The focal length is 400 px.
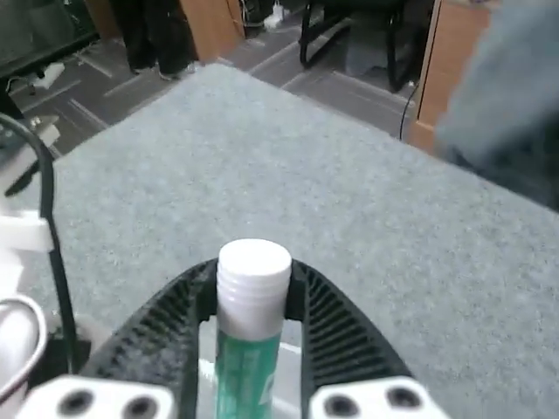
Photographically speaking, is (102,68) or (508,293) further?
(102,68)

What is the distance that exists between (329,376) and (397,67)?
5.598ft

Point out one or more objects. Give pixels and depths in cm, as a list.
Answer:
- glue stick [251, 349]: 12.4 cm

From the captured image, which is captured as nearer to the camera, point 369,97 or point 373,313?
point 373,313

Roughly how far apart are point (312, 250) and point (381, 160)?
14.9 cm

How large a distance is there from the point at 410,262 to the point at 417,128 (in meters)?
0.925

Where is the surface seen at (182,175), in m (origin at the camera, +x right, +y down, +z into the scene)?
(-0.118, -0.038, 0.502)

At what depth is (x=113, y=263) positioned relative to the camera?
1.426 feet

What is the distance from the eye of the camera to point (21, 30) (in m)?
1.869

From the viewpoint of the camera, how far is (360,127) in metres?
0.513

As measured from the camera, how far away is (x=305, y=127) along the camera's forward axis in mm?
525

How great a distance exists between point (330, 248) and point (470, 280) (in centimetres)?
13.3

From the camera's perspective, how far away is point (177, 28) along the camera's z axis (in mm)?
1663

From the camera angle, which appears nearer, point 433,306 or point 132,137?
point 433,306

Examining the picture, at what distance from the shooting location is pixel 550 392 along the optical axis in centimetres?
30.5

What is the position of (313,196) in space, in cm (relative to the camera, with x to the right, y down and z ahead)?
(4.4, -1.1, 45.6)

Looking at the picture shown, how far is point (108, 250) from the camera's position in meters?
0.446

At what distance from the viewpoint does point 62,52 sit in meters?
2.026
